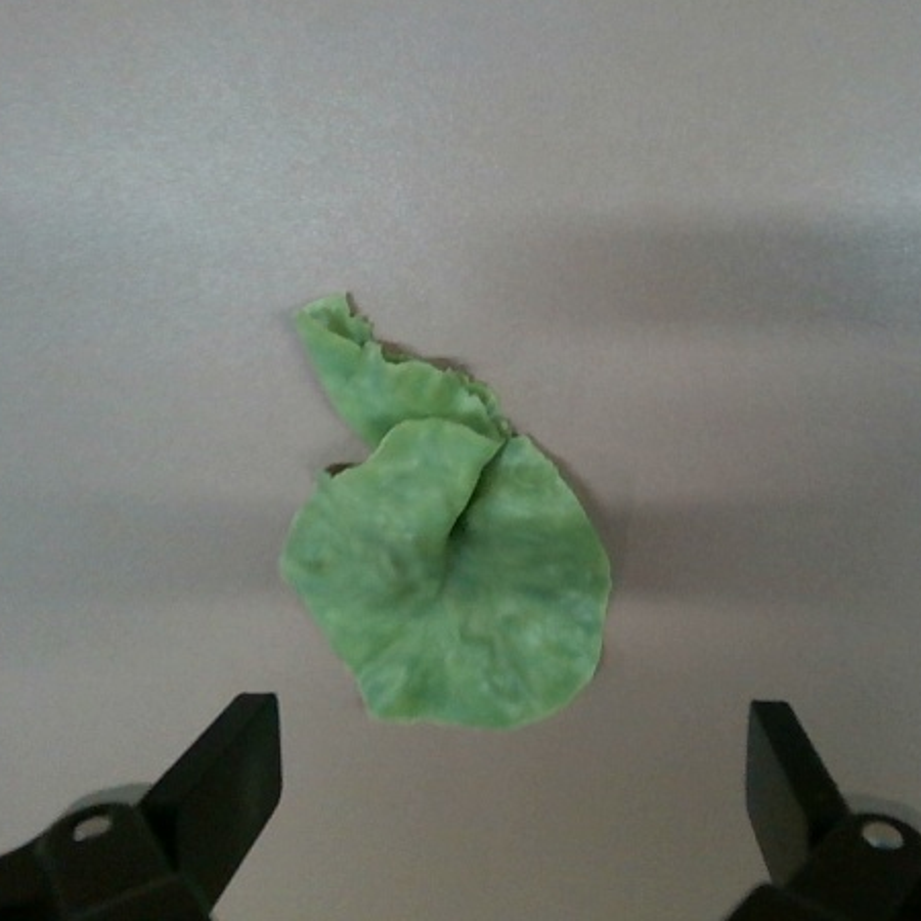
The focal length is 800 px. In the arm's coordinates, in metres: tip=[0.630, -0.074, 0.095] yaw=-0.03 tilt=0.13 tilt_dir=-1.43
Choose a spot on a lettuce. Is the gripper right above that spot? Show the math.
Lettuce: at (453, 574)
Spot straight below the gripper: (526, 569)
Gap right in the picture ≈ -0.024 m
Gap up in the picture ≈ -0.002 m
Picture right, in the arm's axes = (cos(yaw), sin(yaw)) = (cos(-0.03), sin(-0.03)) = (1.000, -0.030)
Picture up, in the arm's axes = (-sin(yaw), cos(yaw)) = (0.030, 1.000)
Move = gap right × picture right + gap up × picture up = -0.024 × (1.000, -0.030) + (-0.002) × (0.030, 1.000) = (-0.024, -0.001) m
Goal = tip + move = (0.630, -0.074) + (-0.024, -0.001) = (0.606, -0.075) m
Distance to move = √((-0.024)² + (-0.001)²) = 0.024 m
Lined up (within 0.02 m)? 0.024 ≥ 0.02, so no
